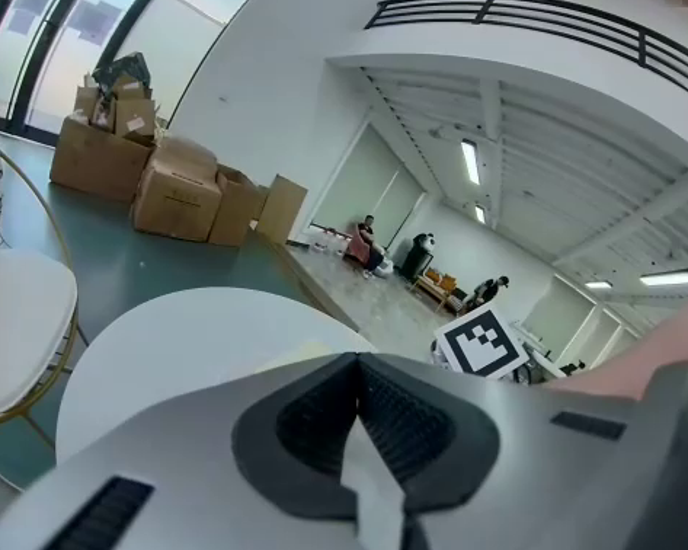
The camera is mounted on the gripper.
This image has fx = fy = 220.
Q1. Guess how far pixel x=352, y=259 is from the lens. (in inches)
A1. 182.1 inches

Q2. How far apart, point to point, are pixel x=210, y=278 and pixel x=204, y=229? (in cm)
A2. 48.7 centimetres

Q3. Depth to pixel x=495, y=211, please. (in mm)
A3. 4144 millimetres

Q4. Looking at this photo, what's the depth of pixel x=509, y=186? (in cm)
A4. 294.9 centimetres

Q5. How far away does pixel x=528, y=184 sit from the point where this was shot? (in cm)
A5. 248.3 centimetres

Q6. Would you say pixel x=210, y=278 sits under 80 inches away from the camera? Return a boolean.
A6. True

